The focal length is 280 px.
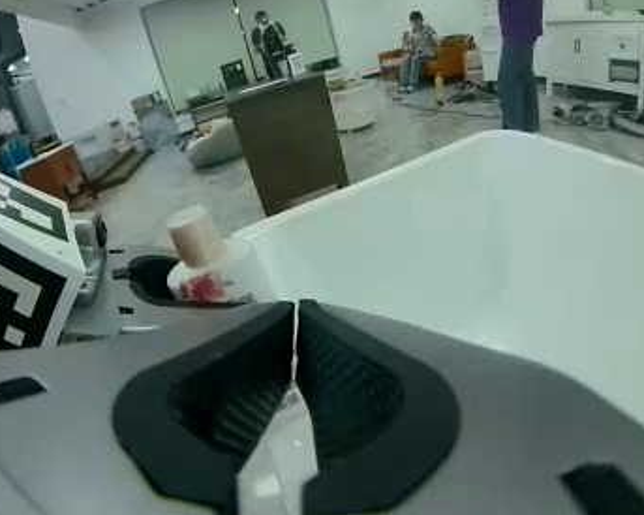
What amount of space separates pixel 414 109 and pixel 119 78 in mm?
4895

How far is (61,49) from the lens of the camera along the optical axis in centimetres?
289.1

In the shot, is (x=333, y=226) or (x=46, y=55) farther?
(x=46, y=55)

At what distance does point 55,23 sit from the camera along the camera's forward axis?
2206mm

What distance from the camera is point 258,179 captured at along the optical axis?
1.286 m

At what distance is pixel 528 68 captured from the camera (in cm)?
129.8

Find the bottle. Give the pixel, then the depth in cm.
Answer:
(196, 254), 17.1 cm

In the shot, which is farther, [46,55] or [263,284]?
[46,55]

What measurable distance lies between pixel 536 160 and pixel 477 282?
0.352 metres

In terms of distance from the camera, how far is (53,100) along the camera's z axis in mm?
3385

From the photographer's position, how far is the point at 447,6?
2.761 metres

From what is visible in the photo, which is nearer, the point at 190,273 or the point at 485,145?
the point at 190,273

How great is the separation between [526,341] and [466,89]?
289.8 centimetres

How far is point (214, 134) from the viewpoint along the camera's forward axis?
2.530 metres

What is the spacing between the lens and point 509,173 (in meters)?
0.629

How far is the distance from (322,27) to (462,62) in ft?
8.524

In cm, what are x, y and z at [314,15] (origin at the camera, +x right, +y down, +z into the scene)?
(-7.4, -409.5, 371.3)

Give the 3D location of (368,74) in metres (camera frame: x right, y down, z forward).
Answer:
(0.956, -3.375, 4.559)
